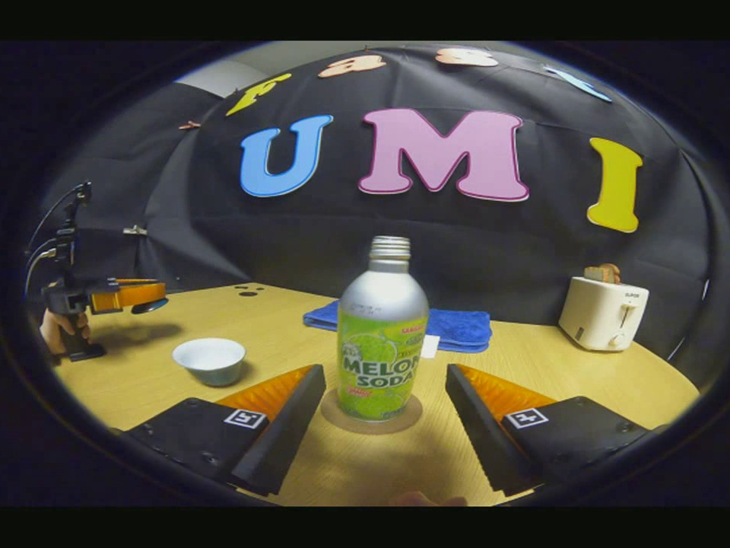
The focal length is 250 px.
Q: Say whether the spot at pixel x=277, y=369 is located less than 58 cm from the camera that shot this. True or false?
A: True
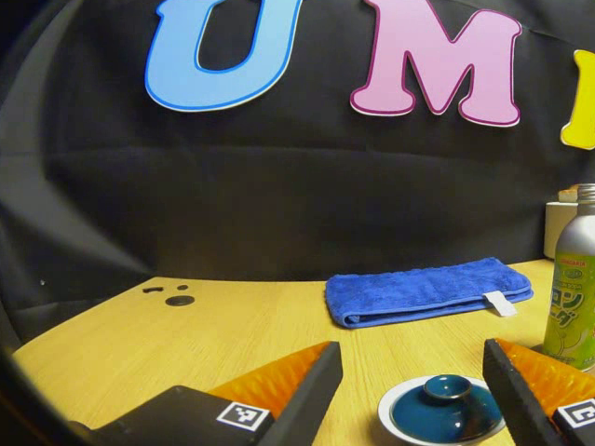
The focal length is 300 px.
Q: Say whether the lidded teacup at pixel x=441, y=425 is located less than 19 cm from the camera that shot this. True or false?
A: True
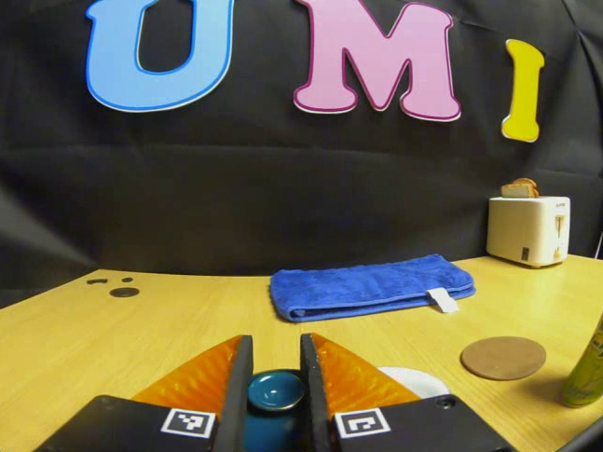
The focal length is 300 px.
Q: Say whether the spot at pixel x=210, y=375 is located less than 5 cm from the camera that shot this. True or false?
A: False
